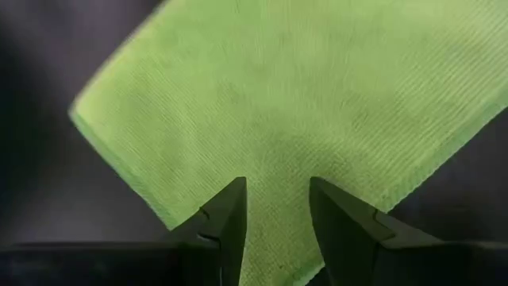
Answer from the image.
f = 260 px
Looking through the gripper camera, what's the vertical distance between the gripper's aim line and the towel located at <302, 103> in inches?
=> up: 1.1
1.2 inches forward along the gripper axis — would that still leave it short of the towel located at <302, 103>?
=> yes
lateral offset of the towel located at <302, 103> from the gripper fingers in inches?
=> right: 0.6
